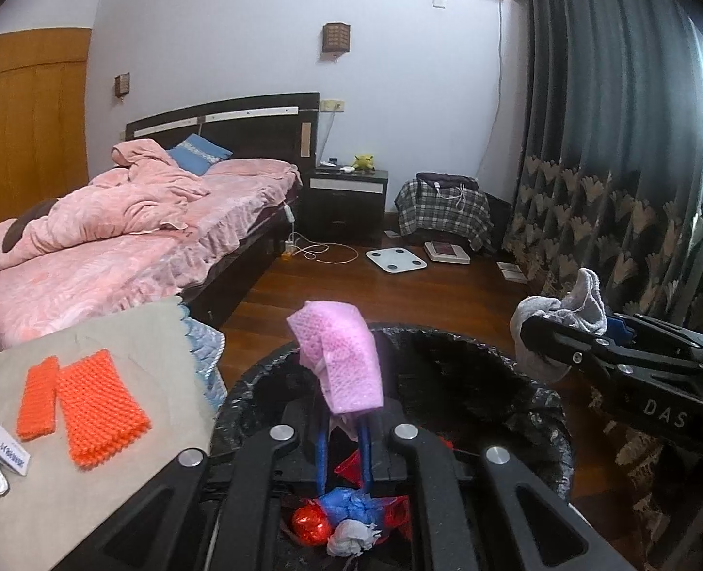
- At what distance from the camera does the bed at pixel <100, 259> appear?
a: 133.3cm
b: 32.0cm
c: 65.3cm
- c: 65.3cm
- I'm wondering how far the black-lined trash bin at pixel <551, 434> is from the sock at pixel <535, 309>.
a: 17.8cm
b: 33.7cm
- a: 17.8cm
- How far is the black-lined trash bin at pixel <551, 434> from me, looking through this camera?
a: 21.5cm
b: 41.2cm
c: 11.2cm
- a: 21.5cm
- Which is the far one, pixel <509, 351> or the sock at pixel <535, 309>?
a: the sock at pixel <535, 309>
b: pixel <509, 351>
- b: pixel <509, 351>
